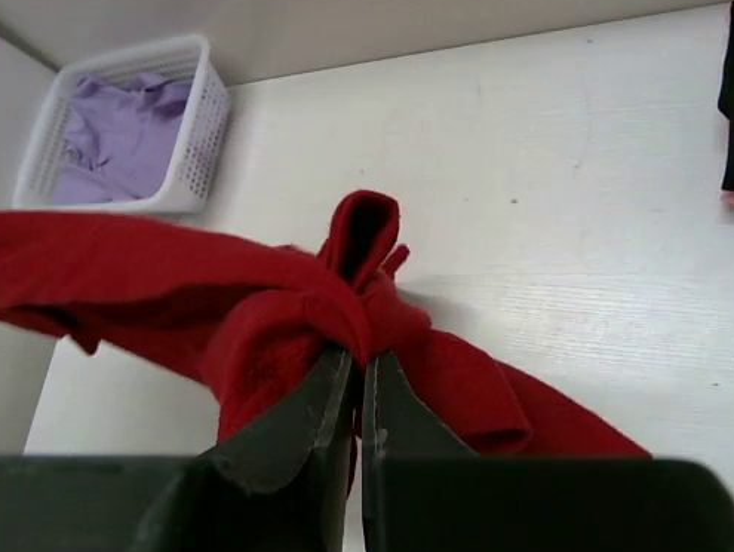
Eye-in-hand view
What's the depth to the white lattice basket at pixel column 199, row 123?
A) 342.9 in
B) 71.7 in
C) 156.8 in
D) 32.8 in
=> D
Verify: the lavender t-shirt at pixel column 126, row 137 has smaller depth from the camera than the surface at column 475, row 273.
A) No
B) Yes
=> A
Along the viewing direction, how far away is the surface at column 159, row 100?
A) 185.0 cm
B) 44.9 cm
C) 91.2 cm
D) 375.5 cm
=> C
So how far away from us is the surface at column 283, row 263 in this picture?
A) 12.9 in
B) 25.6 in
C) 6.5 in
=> C
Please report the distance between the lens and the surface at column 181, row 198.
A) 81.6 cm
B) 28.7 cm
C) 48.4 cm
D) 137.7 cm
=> A
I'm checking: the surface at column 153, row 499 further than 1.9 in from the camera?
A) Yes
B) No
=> B
